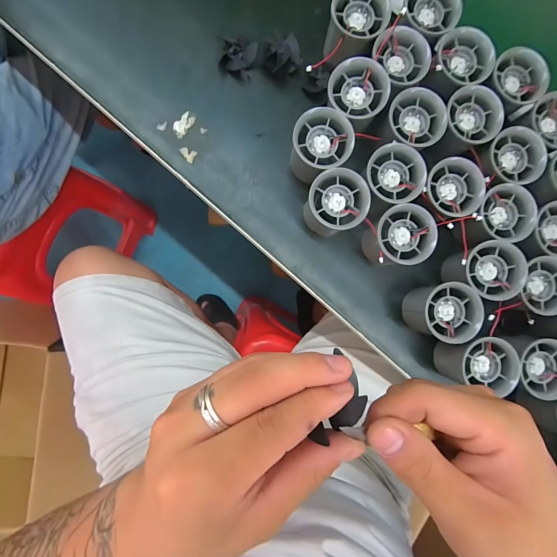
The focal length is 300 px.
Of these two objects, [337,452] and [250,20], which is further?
[250,20]

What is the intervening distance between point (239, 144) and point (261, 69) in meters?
0.09

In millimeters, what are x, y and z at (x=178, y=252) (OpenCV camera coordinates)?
(-349, -92, 1052)

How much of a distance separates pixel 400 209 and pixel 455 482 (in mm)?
220

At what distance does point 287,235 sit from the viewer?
0.32 m

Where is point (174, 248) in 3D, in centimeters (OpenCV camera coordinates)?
(-36.2, -10.4, 104.9)

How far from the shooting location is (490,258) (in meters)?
0.29

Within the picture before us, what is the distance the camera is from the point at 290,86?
0.33 m

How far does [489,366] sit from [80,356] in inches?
19.99

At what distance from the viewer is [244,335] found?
2.175 ft

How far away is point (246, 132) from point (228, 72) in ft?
0.23

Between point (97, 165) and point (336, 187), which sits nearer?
point (336, 187)

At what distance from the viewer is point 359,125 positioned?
30.6cm

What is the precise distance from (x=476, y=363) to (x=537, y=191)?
18.0 centimetres

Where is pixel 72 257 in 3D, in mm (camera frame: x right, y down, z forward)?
(-336, -35, 489)

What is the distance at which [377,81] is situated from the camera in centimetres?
28.2

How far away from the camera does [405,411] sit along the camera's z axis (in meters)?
0.15

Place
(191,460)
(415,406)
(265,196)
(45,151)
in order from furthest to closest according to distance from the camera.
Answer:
(45,151) → (265,196) → (415,406) → (191,460)

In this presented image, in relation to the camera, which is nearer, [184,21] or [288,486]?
[288,486]

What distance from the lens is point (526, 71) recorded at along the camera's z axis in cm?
29.9

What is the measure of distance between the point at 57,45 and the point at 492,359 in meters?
0.54

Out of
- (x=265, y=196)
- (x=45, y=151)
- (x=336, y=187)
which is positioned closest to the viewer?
(x=336, y=187)

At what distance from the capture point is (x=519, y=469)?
0.13 meters
